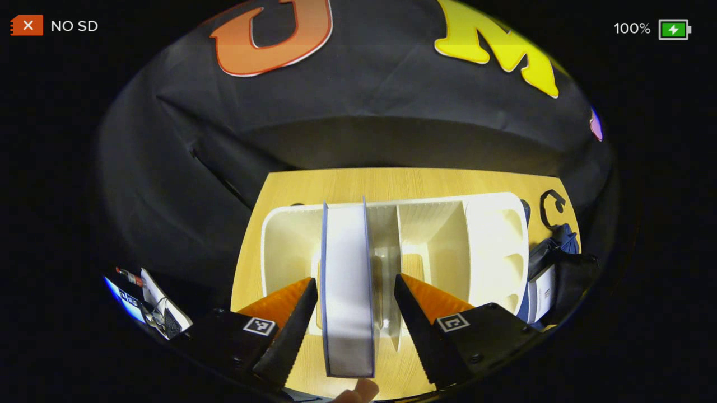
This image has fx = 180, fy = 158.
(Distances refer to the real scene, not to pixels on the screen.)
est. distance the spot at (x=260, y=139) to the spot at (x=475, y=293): 0.55m
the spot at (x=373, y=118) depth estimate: 0.33m
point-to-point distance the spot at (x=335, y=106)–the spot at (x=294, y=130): 0.12m
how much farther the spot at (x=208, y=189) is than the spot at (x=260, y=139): 0.10m
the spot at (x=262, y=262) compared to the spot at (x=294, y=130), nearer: the spot at (x=262, y=262)
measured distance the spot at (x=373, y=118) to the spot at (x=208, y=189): 0.61m
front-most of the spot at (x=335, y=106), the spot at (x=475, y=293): the spot at (x=475, y=293)
